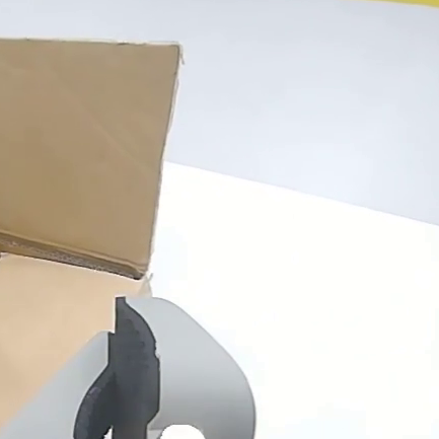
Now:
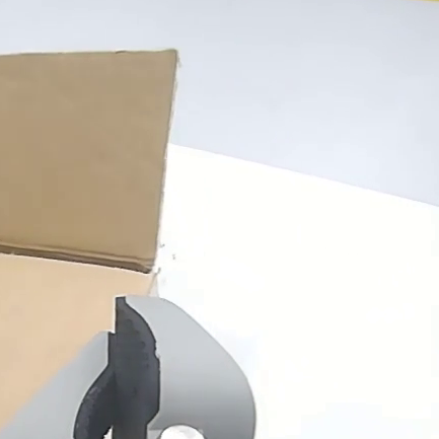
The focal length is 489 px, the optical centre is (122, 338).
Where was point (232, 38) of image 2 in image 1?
[214, 43]
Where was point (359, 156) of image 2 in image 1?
[340, 160]
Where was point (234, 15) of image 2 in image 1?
[216, 20]
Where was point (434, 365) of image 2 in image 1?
[399, 376]
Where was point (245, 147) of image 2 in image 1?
[228, 152]
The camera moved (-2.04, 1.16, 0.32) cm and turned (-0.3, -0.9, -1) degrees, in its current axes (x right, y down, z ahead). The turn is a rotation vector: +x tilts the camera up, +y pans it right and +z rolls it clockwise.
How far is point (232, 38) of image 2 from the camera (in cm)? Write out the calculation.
Same point in image 1: (214, 43)
Lens distortion: too large to triangulate
Estimated depth ~ 178.4 cm
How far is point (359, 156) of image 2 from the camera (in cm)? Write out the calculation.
Same point in image 1: (340, 160)
Lens distortion: too large to triangulate
Estimated depth ~ 134.0 cm
